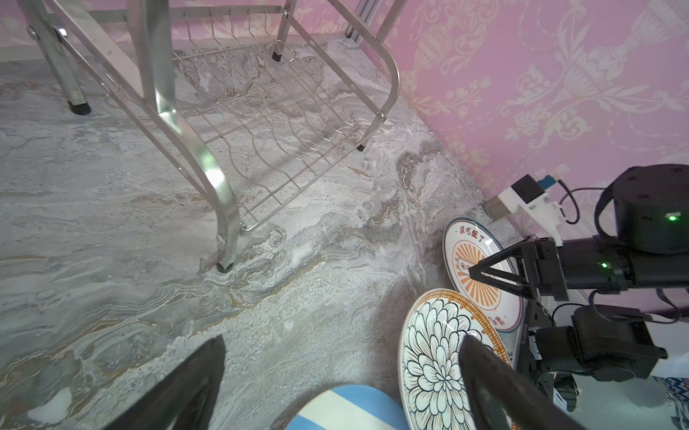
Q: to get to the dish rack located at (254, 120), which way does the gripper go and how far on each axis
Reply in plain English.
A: 12.9 cm left, 3.7 cm up and 33.2 cm forward in the gripper frame.
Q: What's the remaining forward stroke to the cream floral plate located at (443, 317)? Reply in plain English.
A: 19.7 cm ahead.
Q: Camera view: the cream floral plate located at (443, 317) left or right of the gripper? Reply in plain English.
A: Right for the cream floral plate located at (443, 317).
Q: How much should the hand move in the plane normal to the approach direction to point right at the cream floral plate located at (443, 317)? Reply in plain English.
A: To center the cream floral plate located at (443, 317) on the tool axis, the gripper moves 15.7 cm right and 21.2 cm down.
